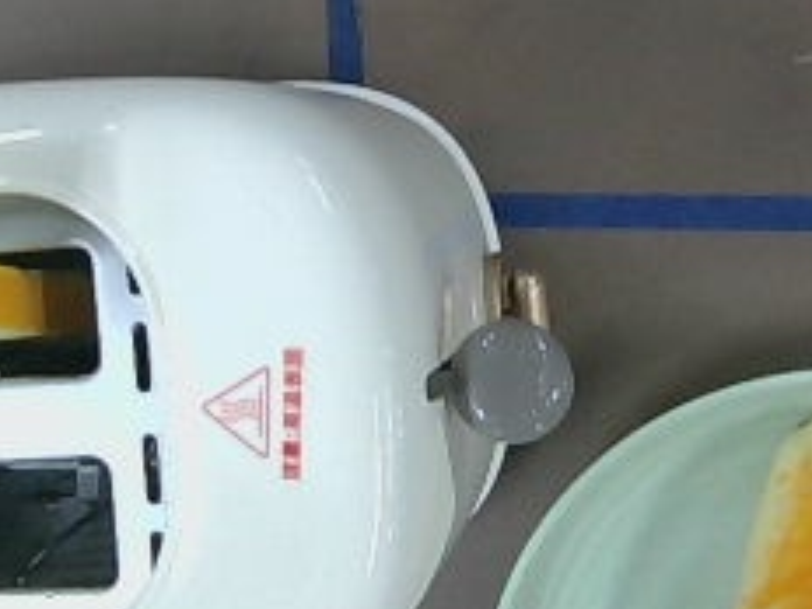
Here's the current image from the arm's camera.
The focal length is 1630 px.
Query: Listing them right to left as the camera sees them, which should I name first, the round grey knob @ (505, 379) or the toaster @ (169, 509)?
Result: the round grey knob
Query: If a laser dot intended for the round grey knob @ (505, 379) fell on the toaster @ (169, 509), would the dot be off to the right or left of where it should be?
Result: left
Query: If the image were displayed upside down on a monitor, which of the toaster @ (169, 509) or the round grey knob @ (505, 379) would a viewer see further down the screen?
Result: the round grey knob
